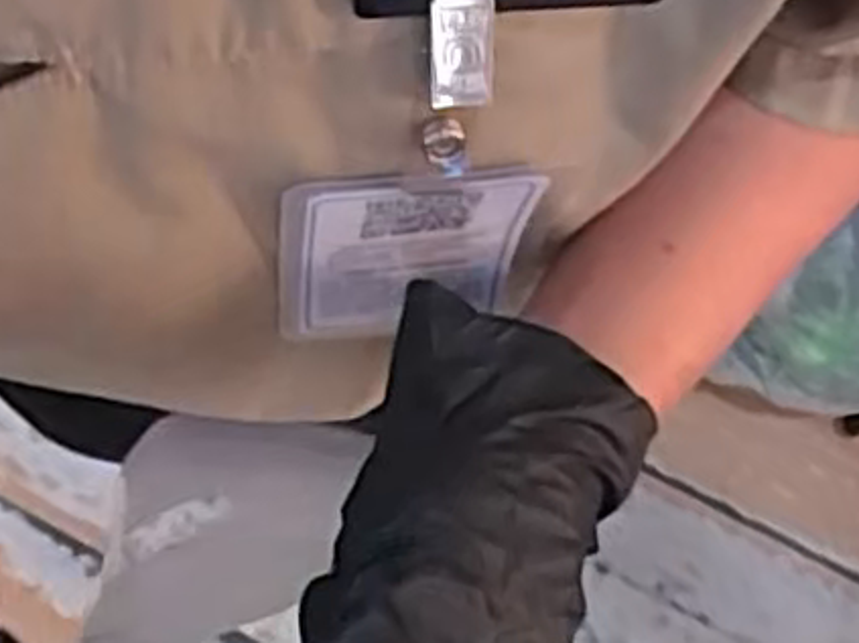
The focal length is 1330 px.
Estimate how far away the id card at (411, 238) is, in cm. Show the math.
Edge pixels: (280, 206), (547, 187)
True size ≈ 6.4 cm
Size in pixels = √((547 - 280)² + (206 - 187)²) = 268 px
Depth = focal length · true size / size in pixels = 1330 · 6.4 / 268 = 31.8 cm
